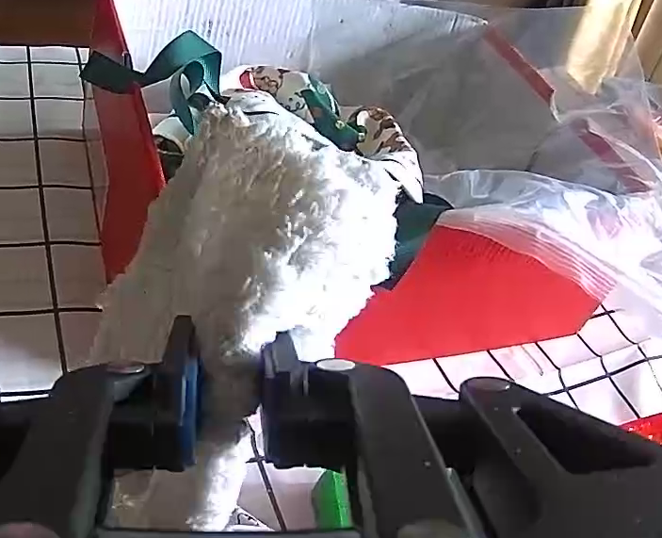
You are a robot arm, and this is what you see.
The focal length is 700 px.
> Figure out whether the spot at [489, 330] or the spot at [542, 16] is nearer the camera.
[A] the spot at [489, 330]
[B] the spot at [542, 16]
A
> camera to the spot at [331, 251] distance pls
[A] 14.0 centimetres
[B] 23.0 centimetres
A
> Is the spot at [474, 277] less than 65 centimetres from the camera?
[A] Yes
[B] No
A
> From the camera, how far is the spot at [151, 195]?
[A] 2.7 centimetres
[B] 25.6 centimetres
[C] 5.7 centimetres
[D] 12.1 centimetres
B
> Distance of the spot at [151, 166] from camera < 52 centimetres?
[A] Yes
[B] No
A
> If I'm looking through this camera, how far away is the spot at [47, 5]?
[A] 263.9 centimetres
[B] 152.0 centimetres
B
> What's the straight distance from the spot at [542, 16] over to the spot at [151, 195]?
[A] 34.5 centimetres
[B] 72.2 centimetres
A
> How far is the spot at [489, 330] located from the spot at [151, 166]?
[A] 21.0 centimetres
[B] 35.6 centimetres
A
